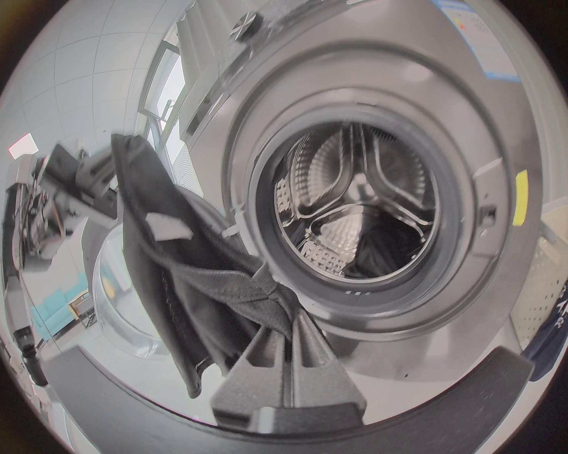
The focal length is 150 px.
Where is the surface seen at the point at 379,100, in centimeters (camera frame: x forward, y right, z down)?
(11.0, 9.4, -12.5)

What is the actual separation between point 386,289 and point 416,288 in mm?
73

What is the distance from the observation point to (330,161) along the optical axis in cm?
43.7

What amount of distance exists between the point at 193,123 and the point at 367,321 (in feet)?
1.675

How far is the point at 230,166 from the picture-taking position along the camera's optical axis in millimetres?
263

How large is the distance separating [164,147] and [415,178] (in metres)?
3.050

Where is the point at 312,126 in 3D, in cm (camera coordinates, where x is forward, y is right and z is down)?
(15.9, 3.2, -11.7)

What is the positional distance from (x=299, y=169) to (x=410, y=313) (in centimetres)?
49.8

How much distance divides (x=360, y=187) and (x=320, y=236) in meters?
0.231

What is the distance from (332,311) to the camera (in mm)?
256

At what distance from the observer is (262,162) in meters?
0.215

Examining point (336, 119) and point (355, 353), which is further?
point (355, 353)

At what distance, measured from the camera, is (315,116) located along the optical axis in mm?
148

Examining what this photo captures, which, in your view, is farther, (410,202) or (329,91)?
(410,202)

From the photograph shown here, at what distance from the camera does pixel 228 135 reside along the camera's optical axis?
225 mm

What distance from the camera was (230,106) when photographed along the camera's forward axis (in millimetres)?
196

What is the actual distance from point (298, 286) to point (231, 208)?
21.1 centimetres

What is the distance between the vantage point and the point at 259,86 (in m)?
0.161

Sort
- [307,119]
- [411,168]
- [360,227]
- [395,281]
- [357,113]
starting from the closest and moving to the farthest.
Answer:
[357,113] → [307,119] → [395,281] → [411,168] → [360,227]

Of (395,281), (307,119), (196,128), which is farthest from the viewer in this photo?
(196,128)

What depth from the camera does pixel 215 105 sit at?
21.0 cm

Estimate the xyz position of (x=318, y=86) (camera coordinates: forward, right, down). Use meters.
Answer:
(0.135, 0.038, -0.160)
